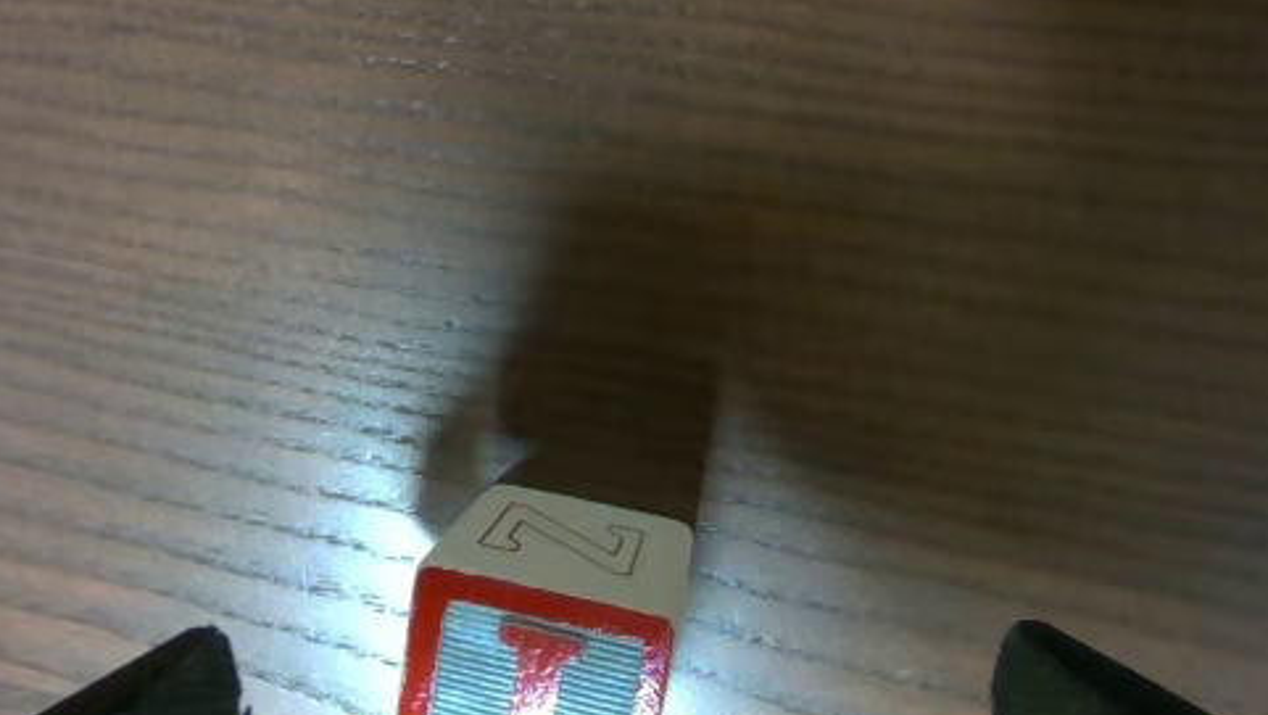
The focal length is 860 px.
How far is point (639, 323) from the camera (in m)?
0.12
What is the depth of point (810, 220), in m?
0.11
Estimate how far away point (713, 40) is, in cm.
11.0
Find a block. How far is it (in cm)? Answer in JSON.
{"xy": [549, 592], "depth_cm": 9.4}
